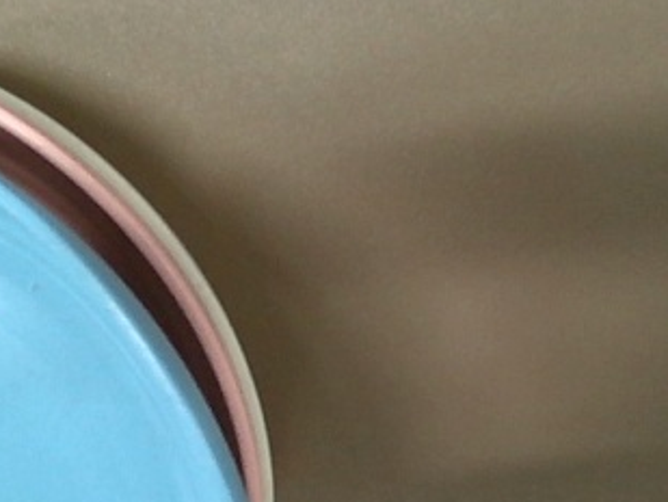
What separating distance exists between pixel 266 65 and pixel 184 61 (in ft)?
0.061

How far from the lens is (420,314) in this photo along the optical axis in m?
0.195

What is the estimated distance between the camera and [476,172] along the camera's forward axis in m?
0.186

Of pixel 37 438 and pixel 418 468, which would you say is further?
pixel 418 468

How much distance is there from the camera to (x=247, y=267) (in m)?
0.198

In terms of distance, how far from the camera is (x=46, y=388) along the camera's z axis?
16.6 cm

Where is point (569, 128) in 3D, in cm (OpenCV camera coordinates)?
(5.0, -2.5, 18.1)

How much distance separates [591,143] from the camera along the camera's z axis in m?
0.181

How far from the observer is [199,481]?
0.510 ft

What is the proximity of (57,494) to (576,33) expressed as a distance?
14.3 centimetres

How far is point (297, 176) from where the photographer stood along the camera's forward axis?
0.192m

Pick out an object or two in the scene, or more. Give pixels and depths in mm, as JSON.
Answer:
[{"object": "pink plate", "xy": [135, 243], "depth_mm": 162}, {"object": "beige plate", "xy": [221, 323], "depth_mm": 169}]

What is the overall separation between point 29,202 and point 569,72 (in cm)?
11.1

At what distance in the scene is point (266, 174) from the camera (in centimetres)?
19.3

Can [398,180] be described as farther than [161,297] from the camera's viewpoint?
Yes

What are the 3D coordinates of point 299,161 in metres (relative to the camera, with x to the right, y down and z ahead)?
(-0.008, -0.020, 0.191)

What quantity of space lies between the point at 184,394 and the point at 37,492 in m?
0.052
